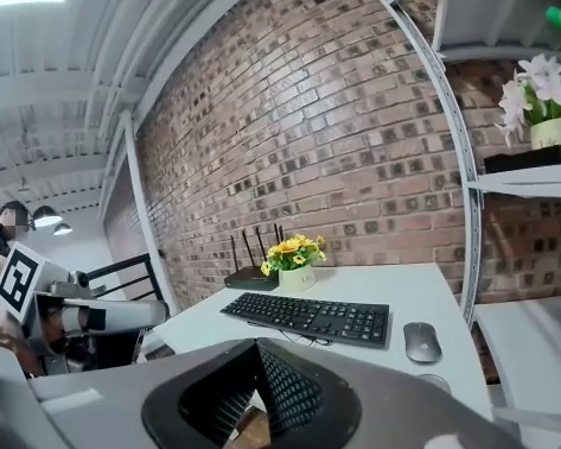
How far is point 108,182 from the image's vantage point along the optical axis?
252.6 cm

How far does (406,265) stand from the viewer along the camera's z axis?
57.5 centimetres

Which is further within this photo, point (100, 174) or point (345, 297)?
point (100, 174)

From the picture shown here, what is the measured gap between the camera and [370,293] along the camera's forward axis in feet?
1.50

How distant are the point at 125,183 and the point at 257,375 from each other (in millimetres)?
3074

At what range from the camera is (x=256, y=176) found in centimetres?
86.8

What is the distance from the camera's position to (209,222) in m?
1.12

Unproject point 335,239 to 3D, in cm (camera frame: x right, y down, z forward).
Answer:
(22.1, 5.7, 71.9)

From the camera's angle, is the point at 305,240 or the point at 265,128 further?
the point at 265,128

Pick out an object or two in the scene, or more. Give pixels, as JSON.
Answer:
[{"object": "mouse", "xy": [420, 342]}]

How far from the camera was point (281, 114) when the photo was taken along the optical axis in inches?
29.29

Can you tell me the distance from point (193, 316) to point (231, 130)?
91.0 cm

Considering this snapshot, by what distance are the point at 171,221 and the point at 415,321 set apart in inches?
66.44

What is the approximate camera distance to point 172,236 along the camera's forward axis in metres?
1.46

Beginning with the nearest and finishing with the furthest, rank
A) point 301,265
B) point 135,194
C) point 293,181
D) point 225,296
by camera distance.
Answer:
point 301,265 → point 225,296 → point 293,181 → point 135,194

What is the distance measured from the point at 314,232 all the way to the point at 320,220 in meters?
0.06

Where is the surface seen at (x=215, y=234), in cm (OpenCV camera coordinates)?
(-42.3, 6.0, 111.2)

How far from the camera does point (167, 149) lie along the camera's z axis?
4.142 feet
